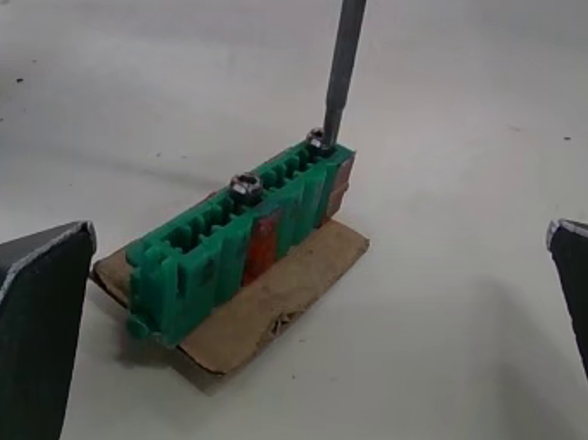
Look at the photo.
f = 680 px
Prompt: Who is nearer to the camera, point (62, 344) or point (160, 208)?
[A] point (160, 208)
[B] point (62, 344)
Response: [B]

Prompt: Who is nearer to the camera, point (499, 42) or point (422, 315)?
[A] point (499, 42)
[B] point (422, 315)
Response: [B]

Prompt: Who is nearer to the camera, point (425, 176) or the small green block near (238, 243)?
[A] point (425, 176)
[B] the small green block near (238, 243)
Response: [B]

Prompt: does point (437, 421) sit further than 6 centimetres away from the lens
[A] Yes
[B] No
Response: [A]

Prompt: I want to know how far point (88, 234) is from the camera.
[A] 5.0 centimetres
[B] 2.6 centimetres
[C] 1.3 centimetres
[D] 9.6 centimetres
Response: [D]

